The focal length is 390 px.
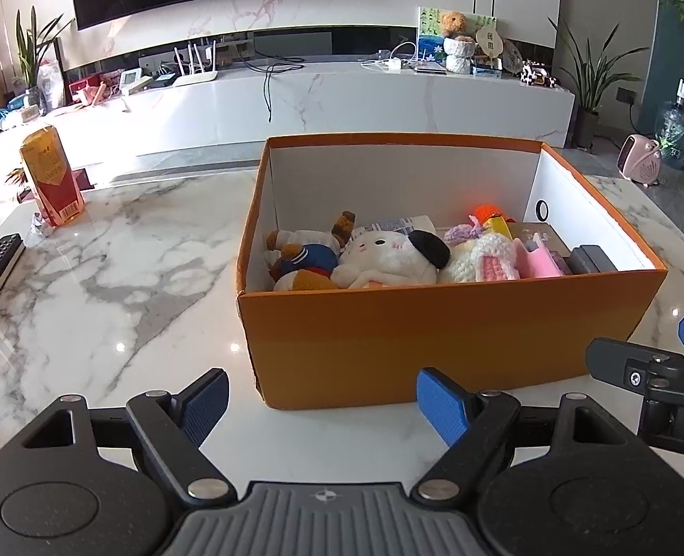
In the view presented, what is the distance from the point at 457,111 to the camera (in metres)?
1.621

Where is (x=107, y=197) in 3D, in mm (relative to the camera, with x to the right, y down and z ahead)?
(-359, -125, 518)

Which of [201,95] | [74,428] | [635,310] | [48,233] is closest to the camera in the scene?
[74,428]

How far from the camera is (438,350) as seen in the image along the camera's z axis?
0.234 m

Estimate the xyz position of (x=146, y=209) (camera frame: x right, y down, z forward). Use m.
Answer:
(-0.266, -0.094, 0.483)

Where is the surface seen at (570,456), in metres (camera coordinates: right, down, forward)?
(0.046, 0.035, 0.063)

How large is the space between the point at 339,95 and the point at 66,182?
4.376 feet

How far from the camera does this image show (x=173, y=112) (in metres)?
1.514

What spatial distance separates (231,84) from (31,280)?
137.2 cm

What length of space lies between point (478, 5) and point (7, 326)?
81.38 inches

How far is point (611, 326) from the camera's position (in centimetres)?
24.4

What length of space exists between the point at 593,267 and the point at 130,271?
454 millimetres

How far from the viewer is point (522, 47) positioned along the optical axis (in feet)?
5.270

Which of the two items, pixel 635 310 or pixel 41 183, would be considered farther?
pixel 41 183

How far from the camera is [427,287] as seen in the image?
0.651 feet

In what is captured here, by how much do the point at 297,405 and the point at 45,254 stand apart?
410mm

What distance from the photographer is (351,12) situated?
4.930 ft

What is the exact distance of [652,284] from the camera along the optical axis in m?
0.219

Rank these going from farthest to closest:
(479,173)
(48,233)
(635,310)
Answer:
(48,233)
(479,173)
(635,310)

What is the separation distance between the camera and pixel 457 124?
65.32 inches

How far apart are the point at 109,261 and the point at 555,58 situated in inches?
86.69

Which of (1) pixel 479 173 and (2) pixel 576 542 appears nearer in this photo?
(2) pixel 576 542

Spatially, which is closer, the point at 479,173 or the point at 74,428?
the point at 74,428
